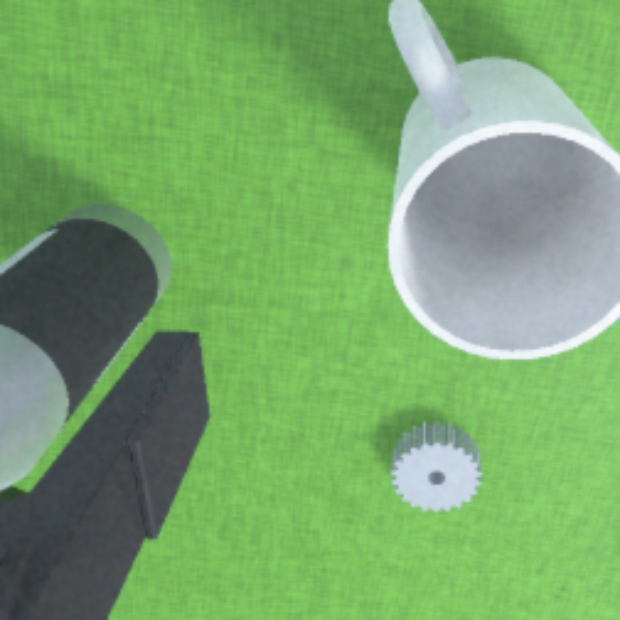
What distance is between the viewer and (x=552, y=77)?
226 millimetres

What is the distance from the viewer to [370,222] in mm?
275

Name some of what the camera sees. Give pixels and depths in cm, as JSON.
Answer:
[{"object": "mug", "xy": [508, 205], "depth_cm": 25.5}, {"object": "gear", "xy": [436, 466], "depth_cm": 32.3}]

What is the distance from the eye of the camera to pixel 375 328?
0.30 m

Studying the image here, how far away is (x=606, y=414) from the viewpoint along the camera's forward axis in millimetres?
309

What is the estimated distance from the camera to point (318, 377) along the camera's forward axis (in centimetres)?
32.4
